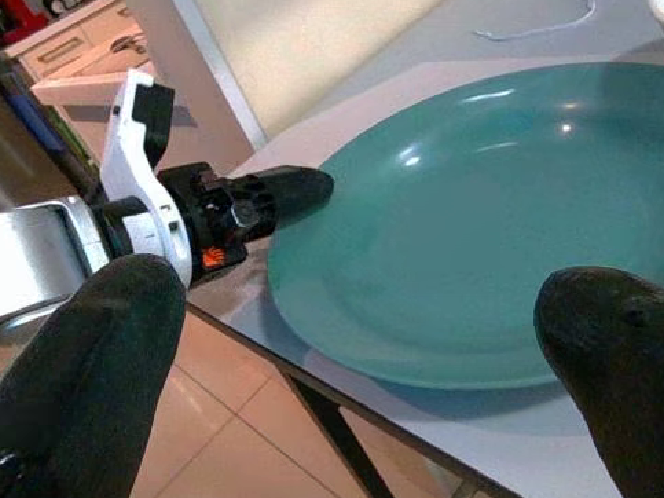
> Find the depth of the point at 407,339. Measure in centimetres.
Its depth is about 23.9 centimetres.
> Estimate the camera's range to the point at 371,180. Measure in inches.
Close to 13.2 inches.
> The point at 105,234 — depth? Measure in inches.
It's roughly 10.0 inches from the lens.
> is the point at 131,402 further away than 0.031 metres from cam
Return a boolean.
True
